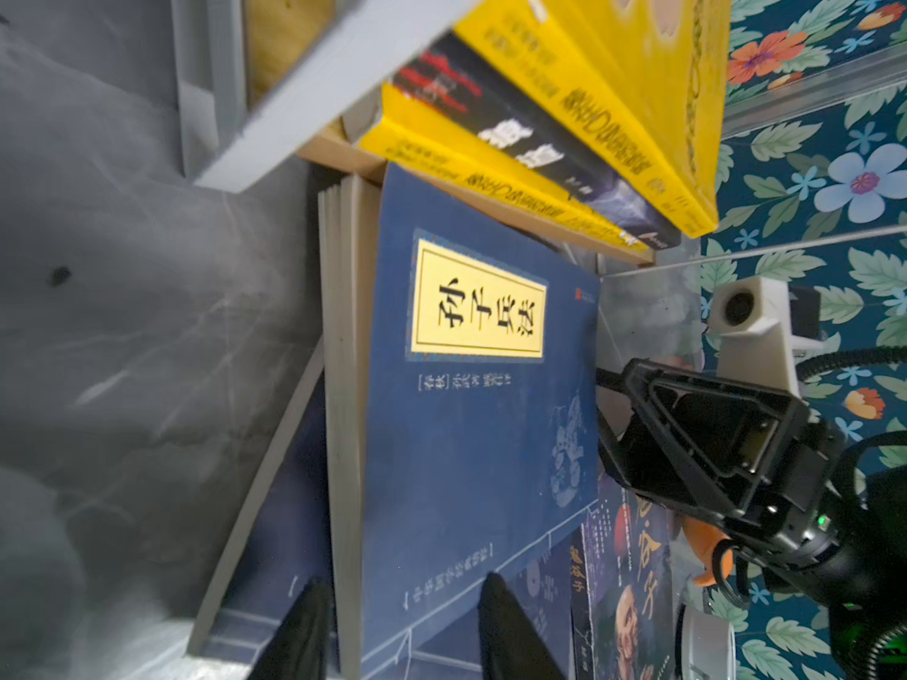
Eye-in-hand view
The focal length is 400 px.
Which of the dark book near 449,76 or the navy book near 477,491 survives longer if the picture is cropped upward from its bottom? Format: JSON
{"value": "the dark book"}

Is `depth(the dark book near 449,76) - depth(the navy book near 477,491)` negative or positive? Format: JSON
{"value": "negative"}

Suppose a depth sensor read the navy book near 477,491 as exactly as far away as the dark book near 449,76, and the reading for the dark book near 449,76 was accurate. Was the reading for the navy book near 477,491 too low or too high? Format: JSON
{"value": "too low"}

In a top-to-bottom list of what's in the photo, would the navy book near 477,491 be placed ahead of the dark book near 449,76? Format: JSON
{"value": "no"}

